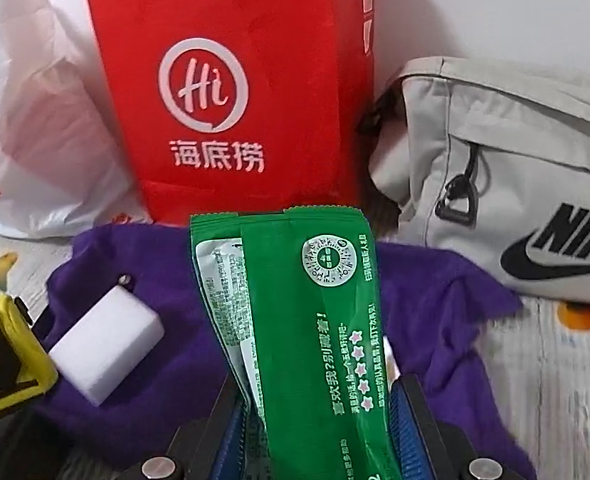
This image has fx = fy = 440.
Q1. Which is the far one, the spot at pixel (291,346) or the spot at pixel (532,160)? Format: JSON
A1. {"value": "spot at pixel (532,160)"}

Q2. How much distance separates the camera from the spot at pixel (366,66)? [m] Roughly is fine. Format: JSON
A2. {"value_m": 0.36}

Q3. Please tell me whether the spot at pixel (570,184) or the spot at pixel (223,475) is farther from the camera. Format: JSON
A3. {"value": "spot at pixel (570,184)"}

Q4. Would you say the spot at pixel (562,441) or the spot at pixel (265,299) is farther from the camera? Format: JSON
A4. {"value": "spot at pixel (562,441)"}

